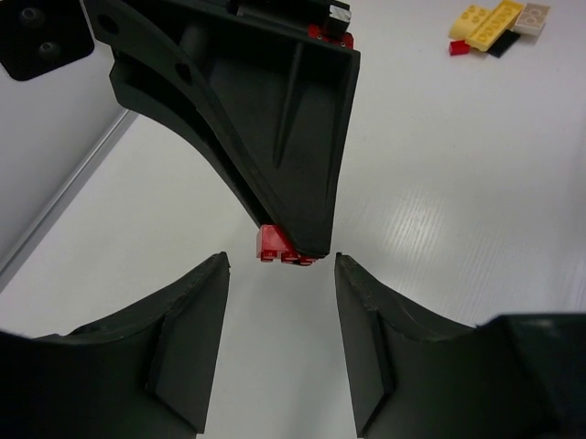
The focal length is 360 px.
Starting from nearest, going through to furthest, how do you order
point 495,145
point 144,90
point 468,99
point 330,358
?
1. point 144,90
2. point 330,358
3. point 495,145
4. point 468,99

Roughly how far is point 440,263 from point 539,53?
0.337 m

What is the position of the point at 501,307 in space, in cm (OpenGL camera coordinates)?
(19.9, -8.6, -34.6)

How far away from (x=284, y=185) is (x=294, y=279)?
28.0 cm

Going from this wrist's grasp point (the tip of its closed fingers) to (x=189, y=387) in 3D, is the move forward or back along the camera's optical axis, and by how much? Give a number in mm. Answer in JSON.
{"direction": "back", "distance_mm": 50}

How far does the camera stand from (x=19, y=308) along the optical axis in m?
0.454

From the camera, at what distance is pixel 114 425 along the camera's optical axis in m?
0.065

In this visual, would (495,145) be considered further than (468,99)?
No

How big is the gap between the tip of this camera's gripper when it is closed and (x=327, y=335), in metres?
0.242

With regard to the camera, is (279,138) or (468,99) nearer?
(279,138)

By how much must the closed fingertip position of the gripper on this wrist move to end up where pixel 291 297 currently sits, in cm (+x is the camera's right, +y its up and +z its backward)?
(0.1, -6.6, -24.2)

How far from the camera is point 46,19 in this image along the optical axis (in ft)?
0.514

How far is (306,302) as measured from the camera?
15.18 inches

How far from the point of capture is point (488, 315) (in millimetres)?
345

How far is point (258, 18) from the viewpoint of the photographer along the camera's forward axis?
135mm

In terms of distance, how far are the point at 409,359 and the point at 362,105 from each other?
47.9 centimetres

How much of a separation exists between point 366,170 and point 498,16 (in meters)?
0.303

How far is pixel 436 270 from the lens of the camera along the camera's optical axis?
0.374 meters

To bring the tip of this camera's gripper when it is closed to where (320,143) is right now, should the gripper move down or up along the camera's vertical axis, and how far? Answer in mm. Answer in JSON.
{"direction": "up", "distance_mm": 48}

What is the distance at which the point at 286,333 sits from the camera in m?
0.375

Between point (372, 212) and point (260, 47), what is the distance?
0.304 meters

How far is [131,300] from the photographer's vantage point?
0.428 meters

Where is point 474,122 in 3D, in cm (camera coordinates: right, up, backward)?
(22.4, 12.3, -44.8)

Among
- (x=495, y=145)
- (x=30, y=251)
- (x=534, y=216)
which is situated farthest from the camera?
(x=30, y=251)

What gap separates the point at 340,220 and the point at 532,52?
0.356 m

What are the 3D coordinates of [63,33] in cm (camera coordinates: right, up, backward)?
(-10.9, 8.7, -16.6)
